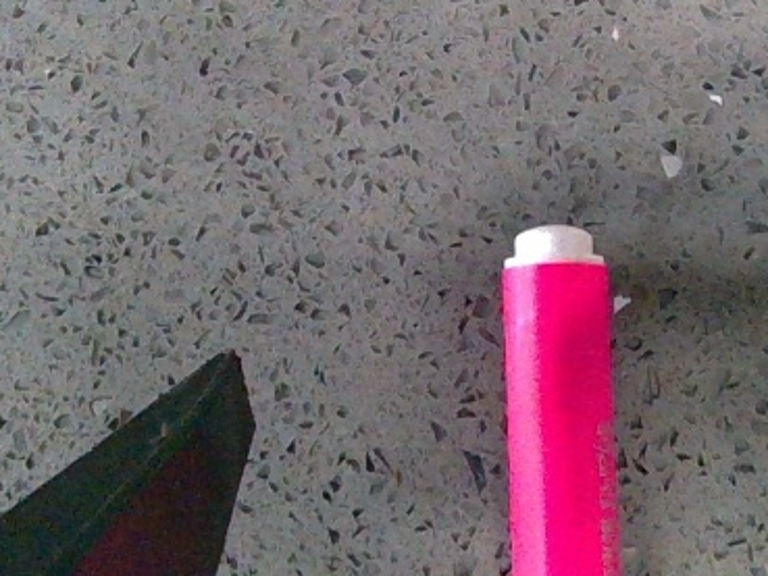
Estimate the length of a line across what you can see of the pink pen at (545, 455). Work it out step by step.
Actual size ≈ 1.5 cm
Opposite edges: (508, 457), (614, 454)
Apparent size = √((614 − 508)² + (457 − 454)²) = 106 px
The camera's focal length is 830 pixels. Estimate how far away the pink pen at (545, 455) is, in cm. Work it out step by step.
Distance from the camera = focal length × actual size / apparent size = 830 × 1.5 / 106 = 11.7 cm
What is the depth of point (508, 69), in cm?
13.8
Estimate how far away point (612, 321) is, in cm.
12.7
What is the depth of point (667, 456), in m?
0.122
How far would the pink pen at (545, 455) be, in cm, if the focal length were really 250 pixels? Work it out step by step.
Distance from the camera = focal length × actual size / apparent size = 250 × 1.5 / 106 = 3.5 cm
